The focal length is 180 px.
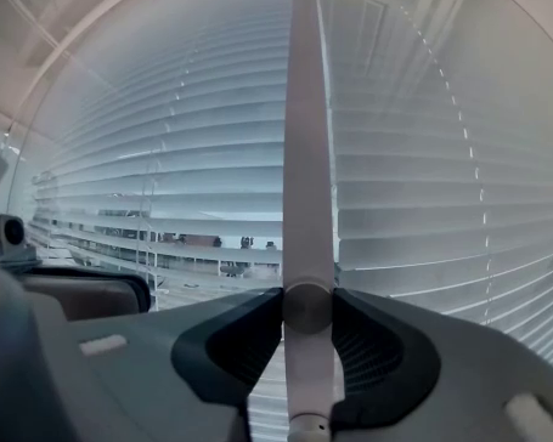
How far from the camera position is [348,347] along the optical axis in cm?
8.6

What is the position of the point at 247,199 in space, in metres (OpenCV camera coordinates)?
(-0.026, -0.018, 0.161)

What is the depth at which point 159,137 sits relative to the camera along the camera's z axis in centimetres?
19.0

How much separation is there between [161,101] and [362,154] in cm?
25.7

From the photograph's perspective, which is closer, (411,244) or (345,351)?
(345,351)

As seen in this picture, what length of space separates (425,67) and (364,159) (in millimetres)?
166

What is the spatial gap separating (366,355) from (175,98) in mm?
299

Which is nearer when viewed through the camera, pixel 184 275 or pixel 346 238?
pixel 346 238

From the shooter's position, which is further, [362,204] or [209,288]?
[209,288]

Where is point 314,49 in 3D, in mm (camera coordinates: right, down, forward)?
(26, -141, 111)

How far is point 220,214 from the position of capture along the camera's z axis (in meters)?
0.166

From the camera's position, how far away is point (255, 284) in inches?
6.04

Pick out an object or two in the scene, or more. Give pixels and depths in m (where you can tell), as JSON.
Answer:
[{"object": "tilt wand", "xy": [309, 136], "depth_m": 0.109}, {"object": "window blinds", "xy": [462, 194]}]

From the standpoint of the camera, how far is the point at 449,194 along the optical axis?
4.65 inches

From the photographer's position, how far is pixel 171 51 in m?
0.210

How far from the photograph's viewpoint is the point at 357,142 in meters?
0.135

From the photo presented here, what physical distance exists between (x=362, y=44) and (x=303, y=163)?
0.190 meters

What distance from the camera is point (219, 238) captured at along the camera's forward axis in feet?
0.537
